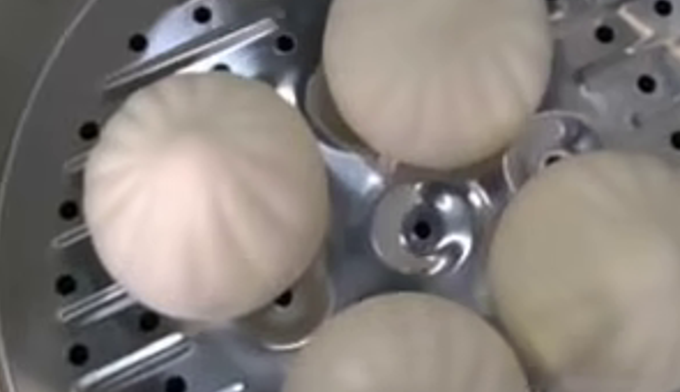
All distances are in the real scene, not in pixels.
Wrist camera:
**Question:** how far between the spot at <180, 284> and the spot at <328, 372>
**Answer:** 5.1 centimeters

**Question:** Work out how far the spot at <349, 370> is from the spot at <330, 240>.
**Answer:** 4.4 centimeters

**Question:** depth from camera for the spot at <349, 370>
**Answer:** 22.7 centimeters

**Question:** Can you tell how far the spot at <330, 240> is from the camera?
**Answer:** 24.9 centimeters

